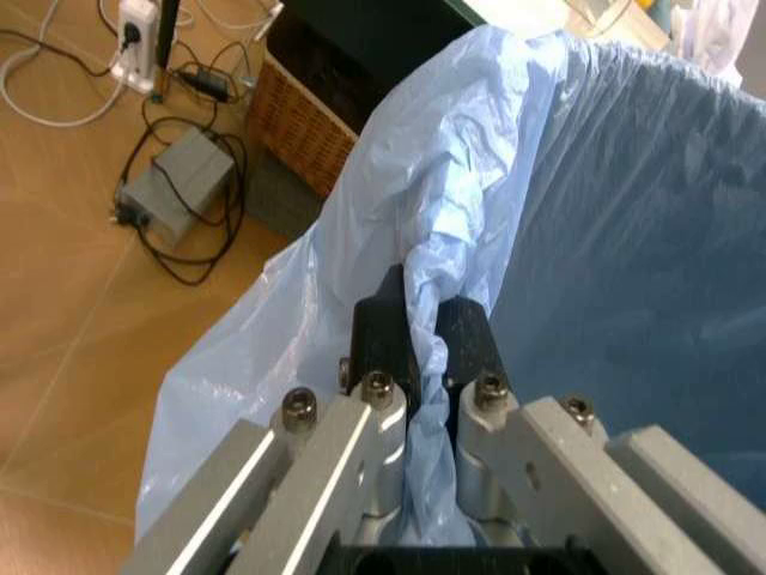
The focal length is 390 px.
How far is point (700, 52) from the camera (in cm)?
44.2
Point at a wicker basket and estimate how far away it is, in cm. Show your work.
Pixel: (296, 126)
Opposite edges: (271, 150), (319, 99)
Size in pixels = sqrt((319 - 271)**2 + (150 - 99)**2) = 70 px
True size ~ 16.6 cm
Depth = focal length * true size / size in pixels = 390 * 16.6 / 70 = 92.5 cm
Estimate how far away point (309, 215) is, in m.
0.981
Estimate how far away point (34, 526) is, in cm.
55.9
